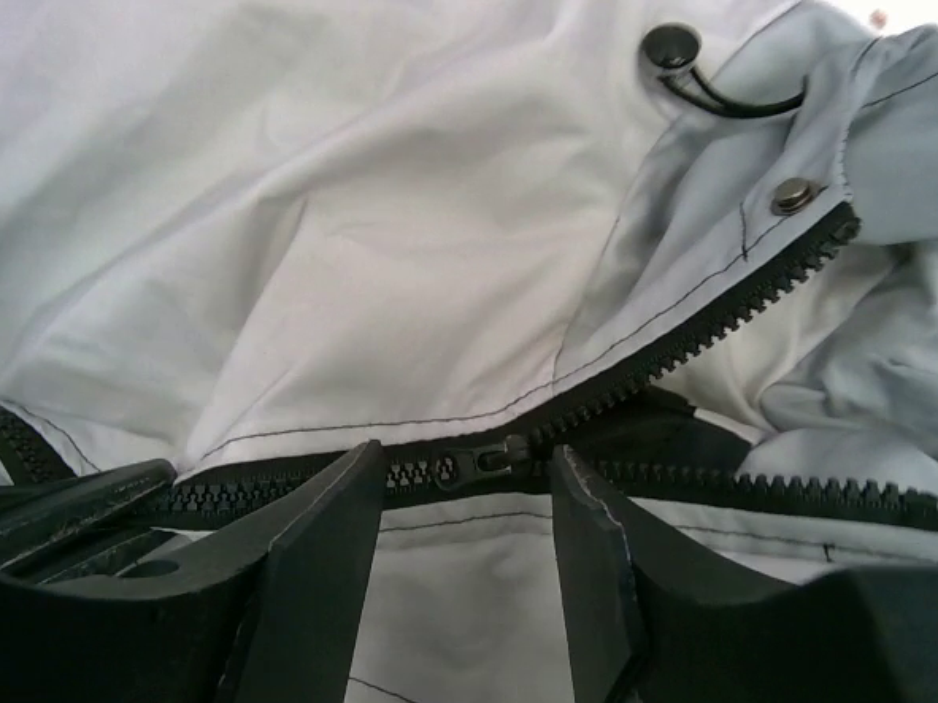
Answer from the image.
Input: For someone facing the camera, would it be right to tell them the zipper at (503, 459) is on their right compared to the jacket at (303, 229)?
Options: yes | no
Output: no
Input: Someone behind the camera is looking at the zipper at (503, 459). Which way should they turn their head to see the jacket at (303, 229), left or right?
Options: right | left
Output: left
